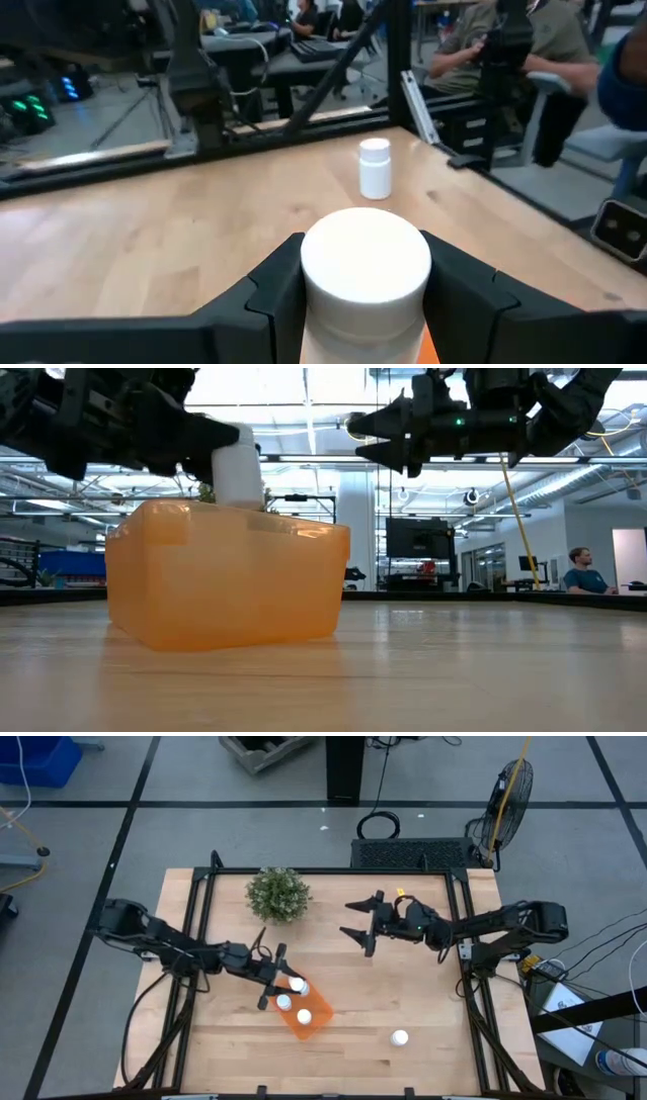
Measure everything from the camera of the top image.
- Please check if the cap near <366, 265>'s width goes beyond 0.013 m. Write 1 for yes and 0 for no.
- 1
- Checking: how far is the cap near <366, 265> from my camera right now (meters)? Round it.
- 0.08 m, roughly.
